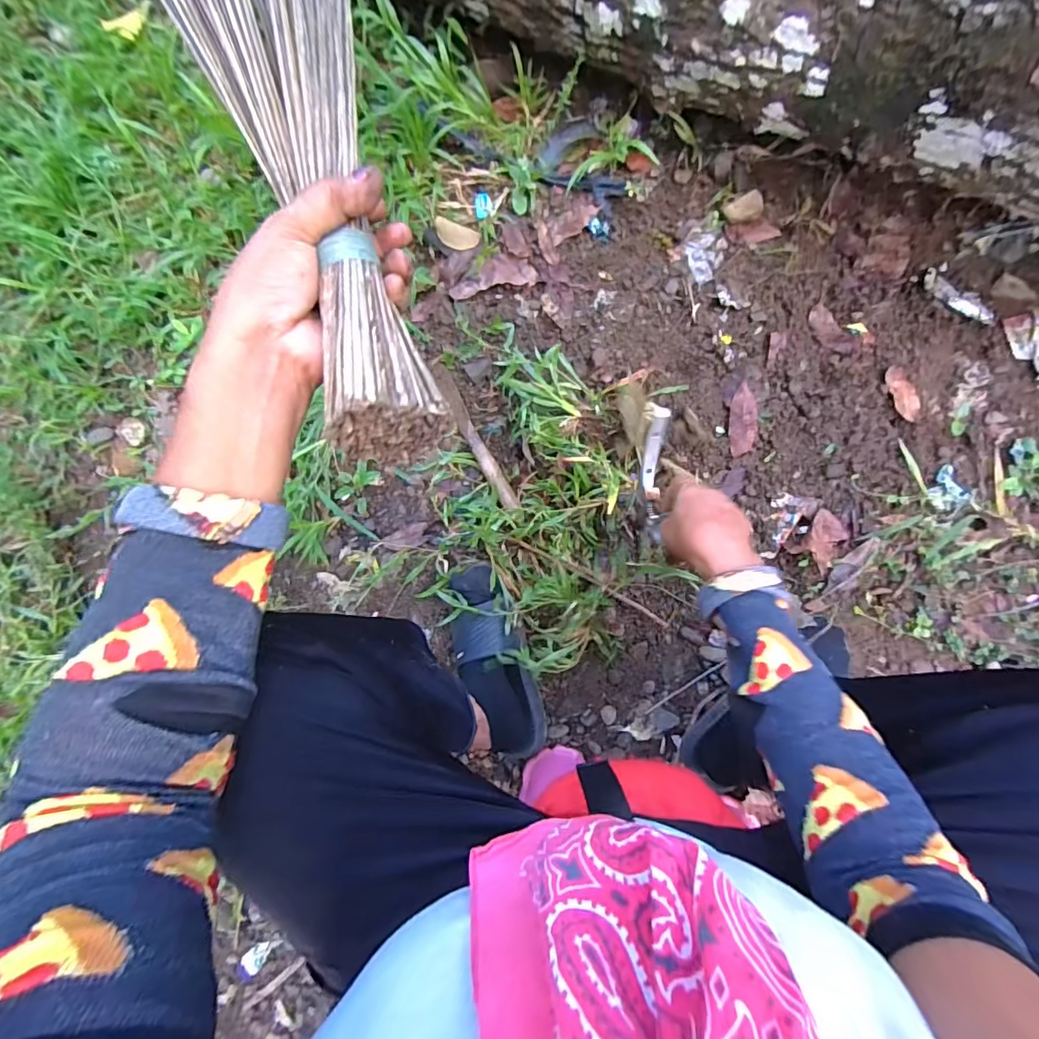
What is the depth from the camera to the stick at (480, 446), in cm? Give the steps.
Edge pixels: (435, 364), (512, 510)
Physical span across the view ≈ 23.8 cm
Span in pixels = sqrt((512 - 435)^2 + (510 - 364)^2) = 165 px
Focal length ≈ 500 px
Distance = focal length * physical span / span in pixels = 500 * 23.8 / 165 = 72.1 cm
